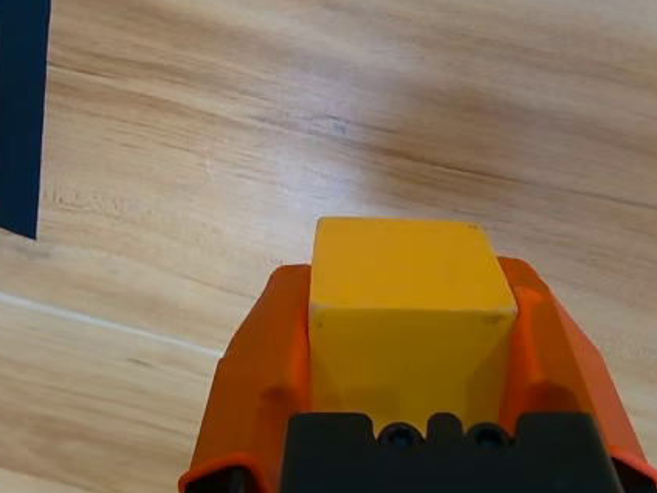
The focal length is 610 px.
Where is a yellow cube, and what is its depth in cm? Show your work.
Position in the image: (411, 296)
Endpoints: (308, 322), (510, 329)
Size in the image = sqrt((510 - 308)^2 + (329 - 322)^2) = 202 px
Physical size ≈ 3.8 cm
Distance from the camera = focal length * physical size / size in the image = 610 * 3.8 / 202 = 11.5 cm
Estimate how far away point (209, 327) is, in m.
0.242
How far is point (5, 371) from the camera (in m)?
0.257
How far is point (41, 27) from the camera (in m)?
0.205
